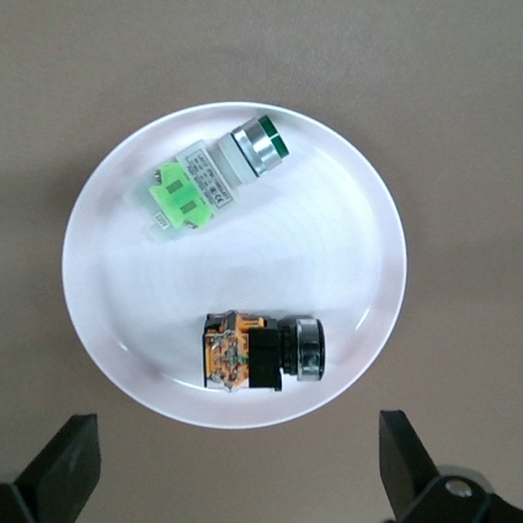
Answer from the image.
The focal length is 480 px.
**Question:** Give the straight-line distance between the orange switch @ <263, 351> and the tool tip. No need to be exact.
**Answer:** 10 centimetres

